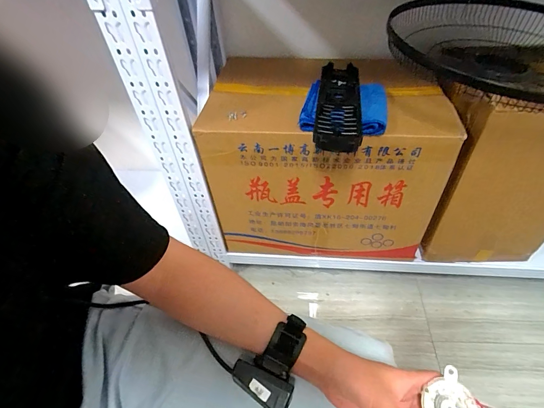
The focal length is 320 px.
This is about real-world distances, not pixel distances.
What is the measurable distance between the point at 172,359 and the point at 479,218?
0.79 m

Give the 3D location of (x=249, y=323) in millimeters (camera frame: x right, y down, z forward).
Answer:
(-25, 136, 362)

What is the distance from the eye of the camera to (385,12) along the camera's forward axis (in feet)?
2.48

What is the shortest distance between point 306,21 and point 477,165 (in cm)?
62.4

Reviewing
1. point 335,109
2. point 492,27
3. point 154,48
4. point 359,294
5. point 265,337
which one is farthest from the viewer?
point 359,294

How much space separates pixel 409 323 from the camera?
97.6 centimetres

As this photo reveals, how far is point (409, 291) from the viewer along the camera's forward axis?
102.3cm

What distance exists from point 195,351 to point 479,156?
684 mm

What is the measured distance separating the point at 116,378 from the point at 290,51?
0.98 m

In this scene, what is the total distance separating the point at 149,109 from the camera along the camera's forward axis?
68.8cm

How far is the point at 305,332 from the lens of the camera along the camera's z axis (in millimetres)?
356

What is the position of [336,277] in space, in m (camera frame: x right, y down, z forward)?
(0.228, 0.258, 1.099)

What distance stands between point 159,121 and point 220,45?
39.5 centimetres

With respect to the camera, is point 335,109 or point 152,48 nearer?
point 152,48

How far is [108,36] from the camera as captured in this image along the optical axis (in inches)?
23.35

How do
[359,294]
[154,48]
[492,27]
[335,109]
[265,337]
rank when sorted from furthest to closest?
[359,294] → [492,27] → [335,109] → [154,48] → [265,337]

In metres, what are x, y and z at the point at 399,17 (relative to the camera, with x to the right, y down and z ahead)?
(0.303, -0.442, 0.730)

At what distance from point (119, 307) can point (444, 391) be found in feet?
1.31

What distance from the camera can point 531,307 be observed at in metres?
0.96

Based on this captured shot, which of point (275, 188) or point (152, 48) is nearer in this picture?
point (152, 48)

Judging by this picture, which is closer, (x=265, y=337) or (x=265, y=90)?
(x=265, y=337)

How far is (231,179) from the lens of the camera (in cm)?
79.9

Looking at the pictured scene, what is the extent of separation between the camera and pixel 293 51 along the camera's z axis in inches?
39.98
